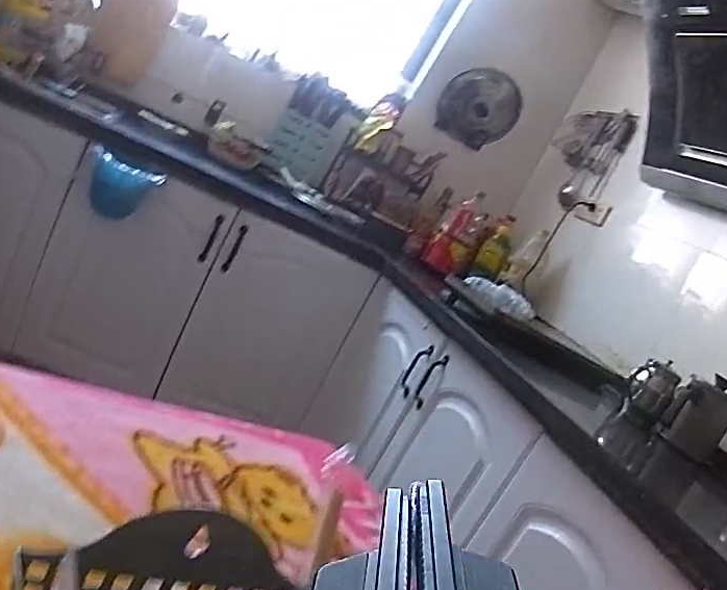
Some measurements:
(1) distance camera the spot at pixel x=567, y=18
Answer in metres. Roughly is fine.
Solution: Around 2.19m
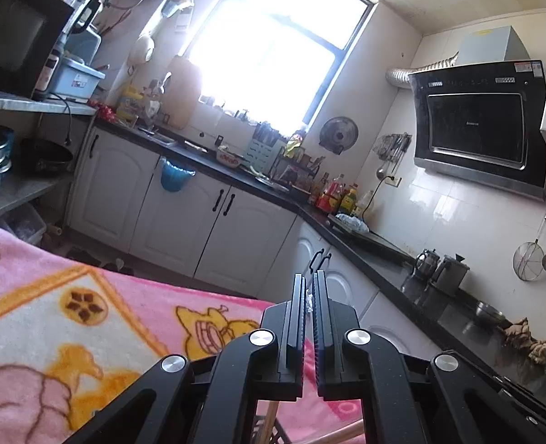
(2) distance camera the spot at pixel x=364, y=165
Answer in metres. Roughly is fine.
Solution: Around 2.12m
